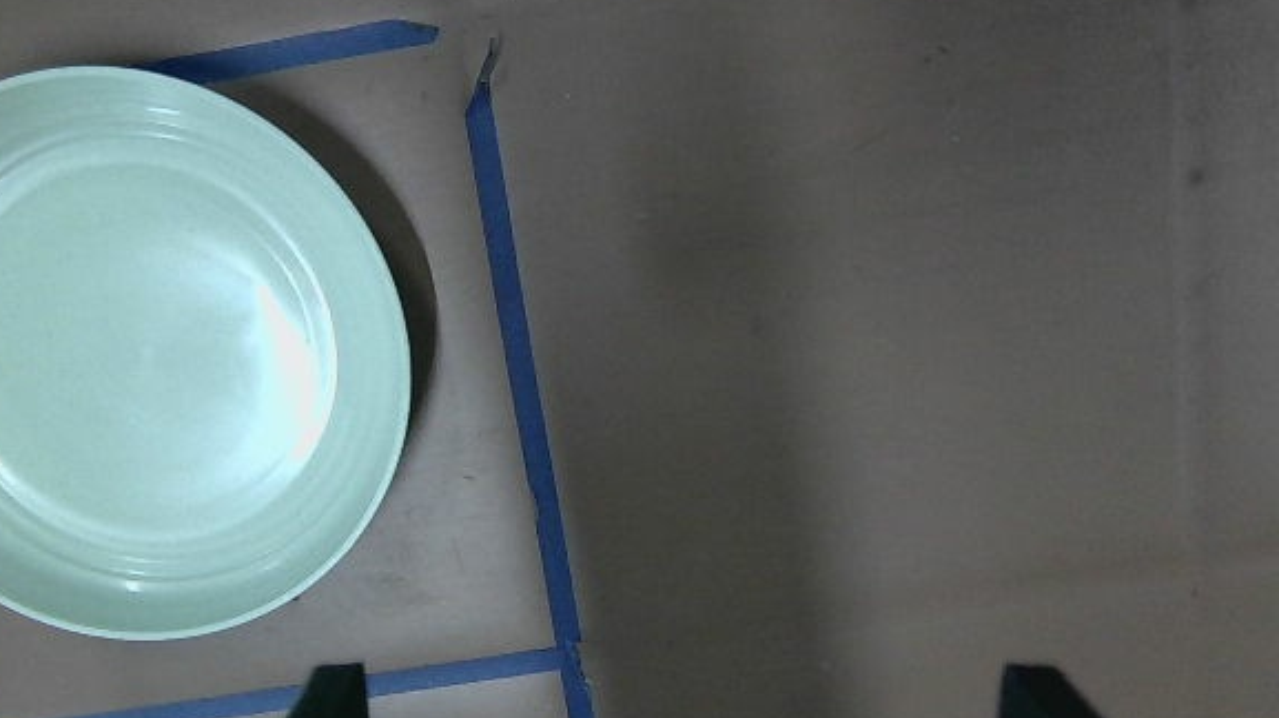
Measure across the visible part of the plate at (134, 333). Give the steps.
True size ≈ 19.7 cm
Edges: (135, 72), (135, 637)
Size in pixels = 637 − 72 = 565 px
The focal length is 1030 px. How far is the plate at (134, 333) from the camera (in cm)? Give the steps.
Distance from the camera = focal length × true size ÷ size in pixels = 1030 × 19.7 ÷ 565 = 35.9 cm
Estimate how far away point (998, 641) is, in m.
0.394
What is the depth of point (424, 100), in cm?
35.2
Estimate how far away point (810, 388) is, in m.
0.374
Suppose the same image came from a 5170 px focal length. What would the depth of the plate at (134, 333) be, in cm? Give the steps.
Distance from the camera = focal length × true size ÷ size in pixels = 5170 × 19.7 ÷ 565 = 180.3 cm
